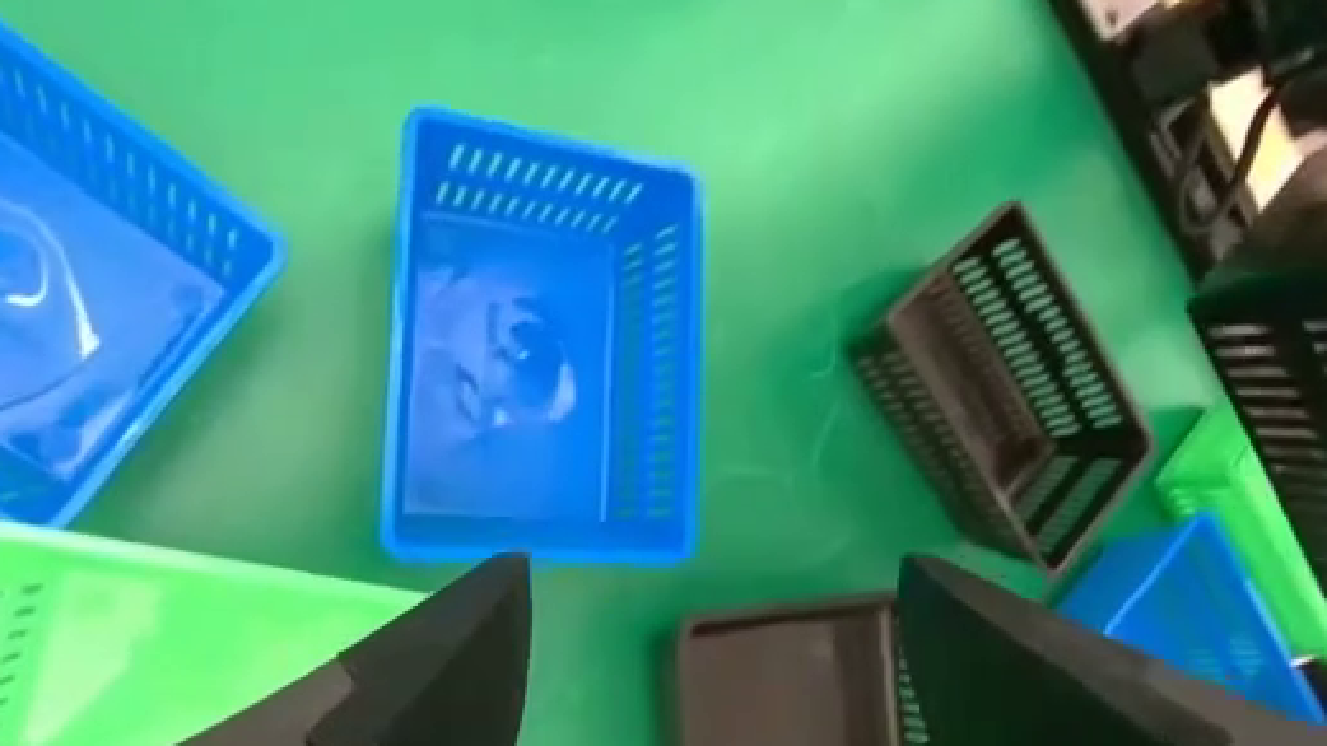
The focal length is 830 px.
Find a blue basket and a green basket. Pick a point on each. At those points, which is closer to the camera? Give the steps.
Blue basket: at (49, 266), depth ~ 27.4 cm
Green basket: at (1213, 474), depth ~ 45.7 cm
Compare the depths: 27.4 < 45.7
Closer to the camera: blue basket
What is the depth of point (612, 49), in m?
0.37
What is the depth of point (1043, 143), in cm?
48.4
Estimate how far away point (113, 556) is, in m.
0.23
